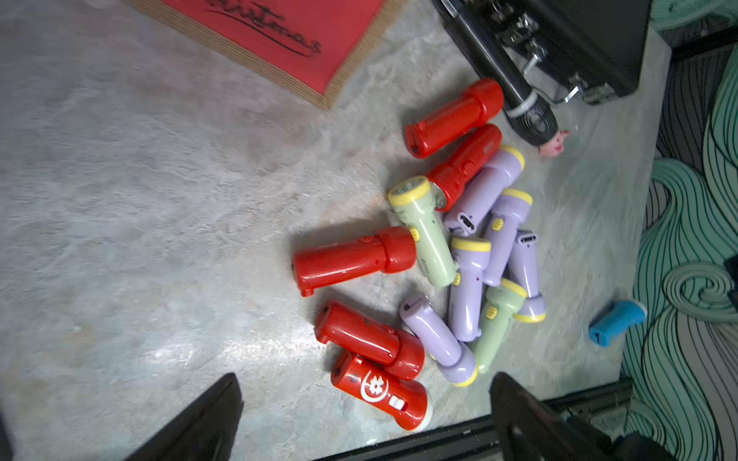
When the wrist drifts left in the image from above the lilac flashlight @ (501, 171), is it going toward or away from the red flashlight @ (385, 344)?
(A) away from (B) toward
(B)
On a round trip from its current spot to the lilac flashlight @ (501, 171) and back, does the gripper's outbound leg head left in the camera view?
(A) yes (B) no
(B)
